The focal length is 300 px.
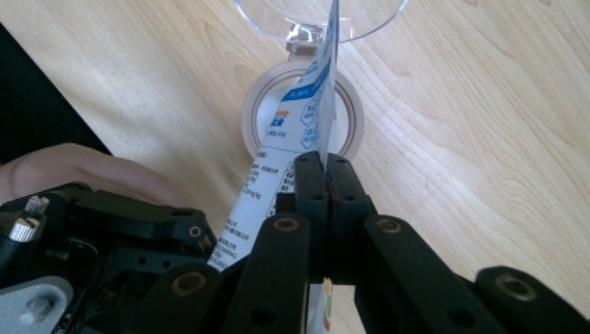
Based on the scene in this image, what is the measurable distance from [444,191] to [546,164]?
11.2 cm

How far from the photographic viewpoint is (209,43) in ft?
0.90

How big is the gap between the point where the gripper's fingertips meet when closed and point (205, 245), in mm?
66

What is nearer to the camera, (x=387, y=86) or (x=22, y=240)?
(x=22, y=240)

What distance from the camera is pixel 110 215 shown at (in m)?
0.12

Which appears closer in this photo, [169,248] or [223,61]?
[169,248]

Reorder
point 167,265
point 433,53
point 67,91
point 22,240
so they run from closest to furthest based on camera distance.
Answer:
point 22,240 → point 167,265 → point 67,91 → point 433,53

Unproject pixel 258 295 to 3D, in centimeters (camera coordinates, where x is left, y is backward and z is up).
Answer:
(0.6, -5.2, -2.2)

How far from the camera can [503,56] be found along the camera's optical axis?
0.30 metres

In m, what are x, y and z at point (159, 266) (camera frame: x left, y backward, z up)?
(0.059, -0.133, -0.044)

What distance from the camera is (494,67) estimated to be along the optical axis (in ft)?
0.98

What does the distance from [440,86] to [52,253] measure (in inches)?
12.42

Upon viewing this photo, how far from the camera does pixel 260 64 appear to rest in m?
0.28

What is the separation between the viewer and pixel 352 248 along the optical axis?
0.274 ft

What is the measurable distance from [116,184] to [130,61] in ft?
0.51

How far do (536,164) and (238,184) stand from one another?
0.986 ft

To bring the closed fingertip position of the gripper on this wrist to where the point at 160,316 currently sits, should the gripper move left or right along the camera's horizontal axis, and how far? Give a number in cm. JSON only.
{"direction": "left", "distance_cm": 3.0}

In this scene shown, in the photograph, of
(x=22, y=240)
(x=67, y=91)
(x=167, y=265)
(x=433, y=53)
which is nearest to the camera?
(x=22, y=240)

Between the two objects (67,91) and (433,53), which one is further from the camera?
(433,53)

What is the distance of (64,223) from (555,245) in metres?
0.42

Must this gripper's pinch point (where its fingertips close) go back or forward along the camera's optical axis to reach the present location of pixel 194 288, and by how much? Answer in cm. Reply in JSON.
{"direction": "back", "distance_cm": 5.8}

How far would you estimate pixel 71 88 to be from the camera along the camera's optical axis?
265mm

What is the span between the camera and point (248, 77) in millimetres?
278

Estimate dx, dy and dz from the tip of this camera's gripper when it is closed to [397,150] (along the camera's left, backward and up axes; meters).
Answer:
(-0.091, -0.181, 0.022)

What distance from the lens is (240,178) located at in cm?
28.2

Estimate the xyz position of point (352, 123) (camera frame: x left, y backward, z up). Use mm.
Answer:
(-38, -196, 28)

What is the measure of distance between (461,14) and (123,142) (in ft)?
1.12
